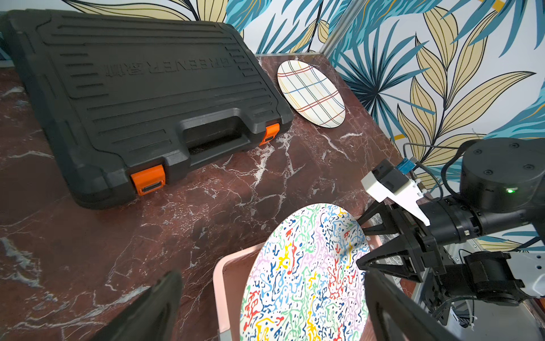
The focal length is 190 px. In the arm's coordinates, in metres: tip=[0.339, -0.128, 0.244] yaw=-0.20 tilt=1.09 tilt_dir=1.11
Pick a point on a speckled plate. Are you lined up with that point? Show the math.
Speckled plate: at (304, 280)
Going straight down, the gripper lands at: (213, 289)
Gap right in the image ≈ 0.133 m
Gap up in the image ≈ 0.012 m
Image right, in the arm's axes = (cos(yaw), sin(yaw)) = (cos(-0.20), sin(-0.20)) = (0.980, -0.199)
Image up, in the arm's axes = (-sin(yaw), cos(yaw)) = (0.199, 0.980)
Move = gap right * image right + gap up * image up = 0.133 * (0.980, -0.199) + 0.012 * (0.199, 0.980) = (0.133, -0.015) m
Target = tip + move = (0.339, -0.128) + (0.133, -0.015) = (0.472, -0.143) m
Distance to move = sqrt(0.133^2 + (-0.015)^2) = 0.134 m
Lined up (within 0.02 m)? 0.134 >= 0.02, so no
